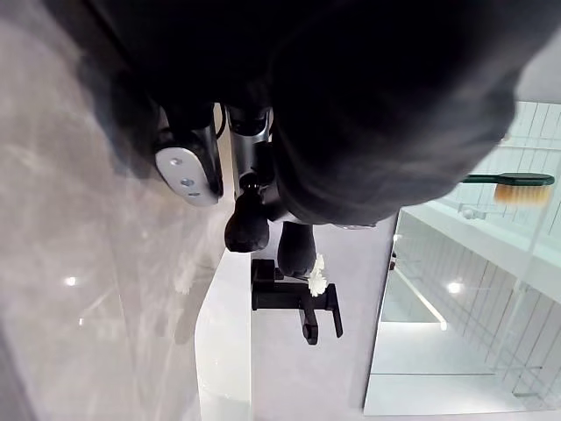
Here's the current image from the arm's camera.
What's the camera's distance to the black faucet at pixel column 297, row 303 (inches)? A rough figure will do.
I'd estimate 21 inches.

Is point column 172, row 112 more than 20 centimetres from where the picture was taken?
No

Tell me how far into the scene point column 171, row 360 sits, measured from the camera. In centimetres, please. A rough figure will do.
The depth is 11 centimetres.

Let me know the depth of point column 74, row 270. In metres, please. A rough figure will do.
0.06 metres or so.

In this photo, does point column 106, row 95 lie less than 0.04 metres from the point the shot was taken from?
No

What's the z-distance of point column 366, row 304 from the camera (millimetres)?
I'd say 598 millimetres.

